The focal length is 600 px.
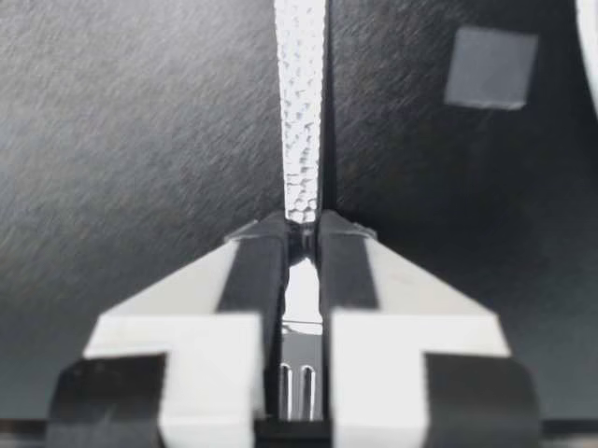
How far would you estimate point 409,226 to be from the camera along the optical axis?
143 millimetres

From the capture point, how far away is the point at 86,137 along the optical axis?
144 mm

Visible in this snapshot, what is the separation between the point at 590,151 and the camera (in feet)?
0.43

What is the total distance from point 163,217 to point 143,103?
2.8cm

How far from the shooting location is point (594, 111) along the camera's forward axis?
0.13 metres

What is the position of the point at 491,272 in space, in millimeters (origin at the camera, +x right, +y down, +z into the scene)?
(47, 10, 143)

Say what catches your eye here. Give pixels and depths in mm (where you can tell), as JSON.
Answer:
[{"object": "grey square", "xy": [491, 68], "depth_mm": 128}, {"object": "dimpled handle", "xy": [301, 112]}]

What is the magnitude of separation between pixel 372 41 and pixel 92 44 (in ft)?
0.21

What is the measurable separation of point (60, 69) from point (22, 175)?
1.17 inches

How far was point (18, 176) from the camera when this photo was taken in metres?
0.15

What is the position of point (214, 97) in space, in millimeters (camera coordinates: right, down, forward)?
(-19, -31, 136)

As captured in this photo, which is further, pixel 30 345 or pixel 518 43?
pixel 30 345

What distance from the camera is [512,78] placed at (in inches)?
5.06

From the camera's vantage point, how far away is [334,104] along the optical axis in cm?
13.5

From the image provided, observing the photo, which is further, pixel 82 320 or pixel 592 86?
pixel 82 320

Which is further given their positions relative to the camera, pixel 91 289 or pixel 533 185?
pixel 91 289

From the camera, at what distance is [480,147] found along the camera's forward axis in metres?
0.13
